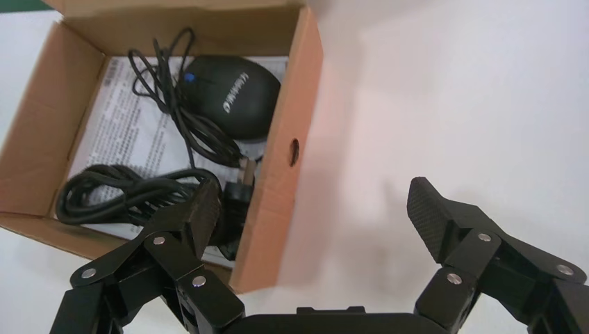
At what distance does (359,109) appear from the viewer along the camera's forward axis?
21.6 cm

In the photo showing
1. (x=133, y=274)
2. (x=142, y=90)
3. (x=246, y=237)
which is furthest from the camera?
(x=142, y=90)

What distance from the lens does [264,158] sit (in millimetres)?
170

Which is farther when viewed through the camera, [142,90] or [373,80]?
[142,90]

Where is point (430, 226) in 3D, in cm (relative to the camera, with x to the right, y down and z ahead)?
(5.6, 2.3, 12.6)

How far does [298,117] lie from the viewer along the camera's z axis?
7.83 inches

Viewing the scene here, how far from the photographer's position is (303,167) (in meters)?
0.220

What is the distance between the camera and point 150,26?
0.823 feet

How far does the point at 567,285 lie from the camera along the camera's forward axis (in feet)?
0.263

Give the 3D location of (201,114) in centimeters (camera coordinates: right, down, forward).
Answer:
(-6.8, -4.0, 21.7)

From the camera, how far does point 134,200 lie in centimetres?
22.2

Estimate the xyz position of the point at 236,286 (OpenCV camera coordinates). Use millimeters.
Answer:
(-31, 59, 155)

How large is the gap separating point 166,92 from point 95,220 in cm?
11.4

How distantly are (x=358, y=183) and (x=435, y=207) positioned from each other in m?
0.086

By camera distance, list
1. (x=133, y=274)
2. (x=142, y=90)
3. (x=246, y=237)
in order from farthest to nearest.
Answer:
(x=142, y=90) > (x=246, y=237) > (x=133, y=274)

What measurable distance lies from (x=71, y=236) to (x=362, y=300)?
0.218 metres

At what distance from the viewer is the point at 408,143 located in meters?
0.201

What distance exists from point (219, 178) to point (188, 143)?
3.5 cm

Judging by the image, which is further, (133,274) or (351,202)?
(351,202)

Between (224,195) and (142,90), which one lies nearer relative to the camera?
(224,195)

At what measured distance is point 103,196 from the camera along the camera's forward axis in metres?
0.267

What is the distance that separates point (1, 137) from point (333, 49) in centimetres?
37.8

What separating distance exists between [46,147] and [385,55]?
0.301 m
